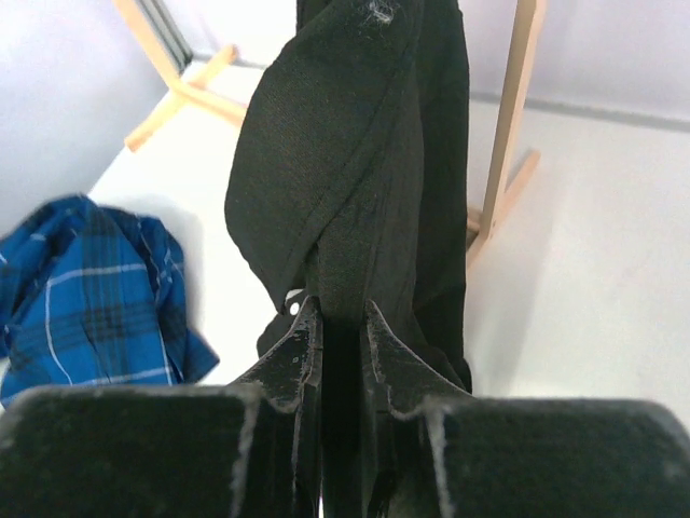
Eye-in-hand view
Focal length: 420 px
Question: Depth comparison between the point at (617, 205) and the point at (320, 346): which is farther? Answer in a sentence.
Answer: The point at (617, 205), it's more distant.

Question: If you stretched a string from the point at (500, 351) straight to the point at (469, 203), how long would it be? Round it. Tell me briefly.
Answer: Straight line: 0.20 m.

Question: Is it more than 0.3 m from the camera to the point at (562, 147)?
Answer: Yep.

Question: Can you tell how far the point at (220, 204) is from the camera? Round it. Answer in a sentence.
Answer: The point at (220, 204) sits about 0.64 m away.

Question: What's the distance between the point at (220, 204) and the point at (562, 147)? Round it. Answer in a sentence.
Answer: That's roughly 0.50 m.

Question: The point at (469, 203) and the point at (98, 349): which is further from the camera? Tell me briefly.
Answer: Looks like the point at (469, 203).

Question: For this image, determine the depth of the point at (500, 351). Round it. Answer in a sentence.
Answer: The point at (500, 351) sits about 0.47 m away.

